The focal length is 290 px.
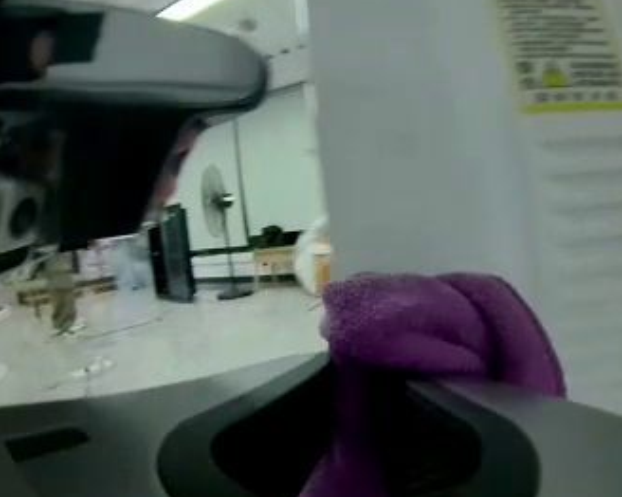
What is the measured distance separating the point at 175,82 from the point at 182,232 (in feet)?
10.024

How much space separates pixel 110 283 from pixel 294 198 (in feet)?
10.312

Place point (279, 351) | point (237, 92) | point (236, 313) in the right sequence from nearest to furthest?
point (237, 92) → point (279, 351) → point (236, 313)

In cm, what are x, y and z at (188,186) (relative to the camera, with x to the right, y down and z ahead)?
(-178.4, -85.3, 403.3)

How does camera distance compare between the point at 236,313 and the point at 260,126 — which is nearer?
the point at 236,313

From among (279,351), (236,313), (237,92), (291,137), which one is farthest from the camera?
(291,137)

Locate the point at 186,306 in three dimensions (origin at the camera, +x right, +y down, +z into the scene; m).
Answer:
(-1.175, 0.553, 2.688)

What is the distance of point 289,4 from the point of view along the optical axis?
2192mm

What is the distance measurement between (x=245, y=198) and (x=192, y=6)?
7.479 ft

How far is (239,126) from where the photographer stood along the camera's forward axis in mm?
3604

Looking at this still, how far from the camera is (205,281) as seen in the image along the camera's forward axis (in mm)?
3858

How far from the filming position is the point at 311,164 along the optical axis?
321.8cm

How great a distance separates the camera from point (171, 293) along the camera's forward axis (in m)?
2.935

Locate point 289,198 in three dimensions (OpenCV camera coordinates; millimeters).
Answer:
(-268, -595, 3408)

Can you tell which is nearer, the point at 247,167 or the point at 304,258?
the point at 304,258

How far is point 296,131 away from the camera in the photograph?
10.684ft

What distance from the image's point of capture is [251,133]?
3540 mm

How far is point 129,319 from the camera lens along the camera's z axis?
2.348 m

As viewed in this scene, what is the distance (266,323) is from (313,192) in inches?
68.39

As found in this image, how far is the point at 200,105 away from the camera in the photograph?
100mm

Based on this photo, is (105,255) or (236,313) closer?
(236,313)

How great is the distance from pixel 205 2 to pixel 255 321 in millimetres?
2421

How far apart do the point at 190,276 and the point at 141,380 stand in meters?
1.706
